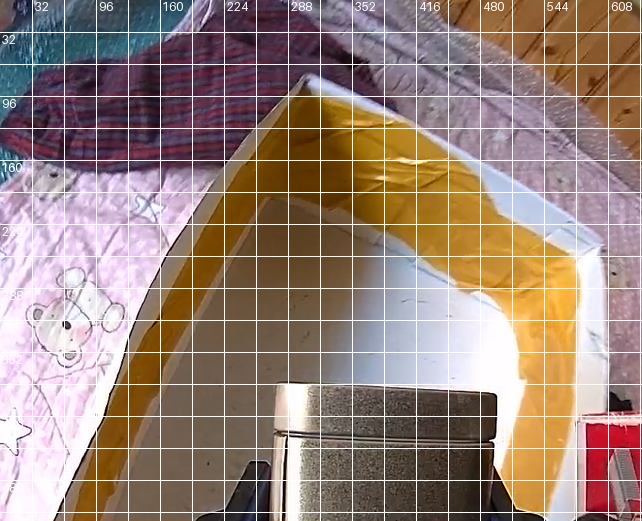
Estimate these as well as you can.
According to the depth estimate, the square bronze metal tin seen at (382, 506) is 3.2 inches from the camera.
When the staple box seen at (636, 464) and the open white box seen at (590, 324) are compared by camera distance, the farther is the open white box.
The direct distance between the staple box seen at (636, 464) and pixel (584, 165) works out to 21.0 inches.
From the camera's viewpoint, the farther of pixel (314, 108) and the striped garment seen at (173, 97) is the striped garment seen at (173, 97).
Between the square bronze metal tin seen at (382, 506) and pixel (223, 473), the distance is 7.9 inches.
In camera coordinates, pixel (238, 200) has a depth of 10.6 inches.
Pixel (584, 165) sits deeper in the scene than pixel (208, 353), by 9.8 inches.
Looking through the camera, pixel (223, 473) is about 9.9 inches away.
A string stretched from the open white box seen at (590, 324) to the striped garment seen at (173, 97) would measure 13.4 inches.
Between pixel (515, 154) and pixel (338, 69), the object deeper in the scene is pixel (515, 154).
